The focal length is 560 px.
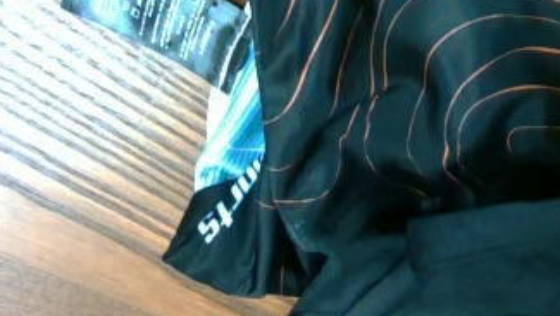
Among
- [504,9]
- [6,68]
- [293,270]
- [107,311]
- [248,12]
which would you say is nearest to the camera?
[504,9]

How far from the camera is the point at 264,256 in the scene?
0.226 meters

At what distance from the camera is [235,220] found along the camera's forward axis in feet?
0.719

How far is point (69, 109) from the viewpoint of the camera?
0.712ft

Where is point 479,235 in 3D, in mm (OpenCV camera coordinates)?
(70, 27, 187)

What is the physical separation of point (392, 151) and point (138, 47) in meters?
0.091

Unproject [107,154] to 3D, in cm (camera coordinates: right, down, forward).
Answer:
(-6.4, -0.1, 22.6)

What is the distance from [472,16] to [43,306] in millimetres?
244

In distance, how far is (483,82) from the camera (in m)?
0.162

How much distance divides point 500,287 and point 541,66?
0.287 feet

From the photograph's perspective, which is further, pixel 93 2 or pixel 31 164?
pixel 31 164

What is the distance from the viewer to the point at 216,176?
216 millimetres

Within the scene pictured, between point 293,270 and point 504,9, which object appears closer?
point 504,9

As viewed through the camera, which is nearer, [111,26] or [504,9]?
[504,9]

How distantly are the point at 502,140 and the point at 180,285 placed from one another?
0.528 ft

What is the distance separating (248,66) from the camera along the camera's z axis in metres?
0.188

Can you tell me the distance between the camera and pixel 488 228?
18.6 cm

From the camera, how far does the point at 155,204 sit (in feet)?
0.779

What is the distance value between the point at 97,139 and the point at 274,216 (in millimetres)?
72

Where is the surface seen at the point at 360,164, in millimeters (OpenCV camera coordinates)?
(29, 2, 193)

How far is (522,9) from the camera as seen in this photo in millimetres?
150

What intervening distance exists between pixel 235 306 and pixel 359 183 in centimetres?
10.4

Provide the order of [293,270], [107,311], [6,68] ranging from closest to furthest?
[6,68]
[293,270]
[107,311]
